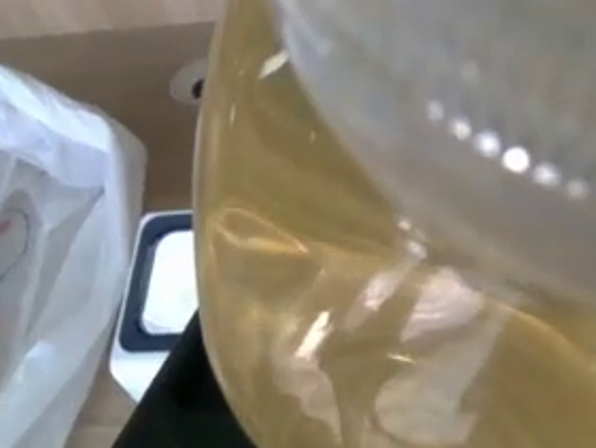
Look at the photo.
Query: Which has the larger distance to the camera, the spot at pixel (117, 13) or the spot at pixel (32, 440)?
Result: The spot at pixel (117, 13) is further.
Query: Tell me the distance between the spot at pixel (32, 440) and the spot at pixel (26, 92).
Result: Roughly 26.0cm in a straight line.
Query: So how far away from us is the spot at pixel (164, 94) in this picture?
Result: About 62.4cm.
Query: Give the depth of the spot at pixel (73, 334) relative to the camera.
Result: I'd estimate 45.6cm.
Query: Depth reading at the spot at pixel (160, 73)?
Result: Estimated at 64.6cm.
